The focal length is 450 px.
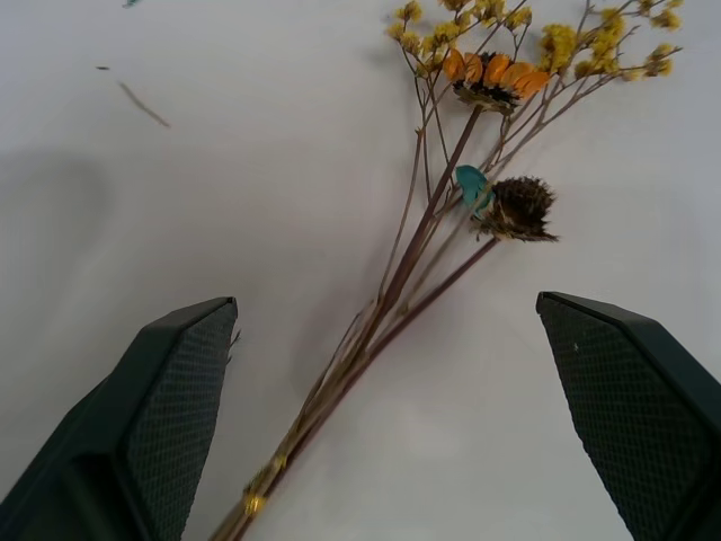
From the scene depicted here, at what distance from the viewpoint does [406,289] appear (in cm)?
16.0

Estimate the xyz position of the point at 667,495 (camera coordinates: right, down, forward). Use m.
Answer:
(0.045, 0.033, 0.063)

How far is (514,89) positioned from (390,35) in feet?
0.193

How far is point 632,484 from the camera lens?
2.76 inches

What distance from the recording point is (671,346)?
2.78 inches

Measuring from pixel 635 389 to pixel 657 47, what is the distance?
19.9 cm

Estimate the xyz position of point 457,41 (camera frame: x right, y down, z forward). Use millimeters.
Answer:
(46, -102, 197)

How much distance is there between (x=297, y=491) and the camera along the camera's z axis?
0.435 ft

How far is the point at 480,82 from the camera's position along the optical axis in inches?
6.86

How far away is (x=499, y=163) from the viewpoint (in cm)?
18.1

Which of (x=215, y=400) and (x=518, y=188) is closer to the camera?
(x=215, y=400)

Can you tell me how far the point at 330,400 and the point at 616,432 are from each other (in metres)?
0.087

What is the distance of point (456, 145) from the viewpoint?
18.0cm

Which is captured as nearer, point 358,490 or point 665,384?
point 665,384

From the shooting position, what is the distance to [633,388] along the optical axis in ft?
0.231

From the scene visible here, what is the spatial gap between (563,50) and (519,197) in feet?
0.268

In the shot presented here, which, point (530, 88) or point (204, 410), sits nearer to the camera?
point (204, 410)

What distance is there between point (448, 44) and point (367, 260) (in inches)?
3.97

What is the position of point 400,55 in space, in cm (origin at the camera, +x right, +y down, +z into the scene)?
(2.0, -9.3, 19.3)

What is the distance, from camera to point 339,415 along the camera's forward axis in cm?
14.2

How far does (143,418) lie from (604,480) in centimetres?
7.7

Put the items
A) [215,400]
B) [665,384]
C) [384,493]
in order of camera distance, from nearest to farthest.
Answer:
[665,384]
[215,400]
[384,493]

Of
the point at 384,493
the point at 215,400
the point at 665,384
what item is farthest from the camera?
the point at 384,493
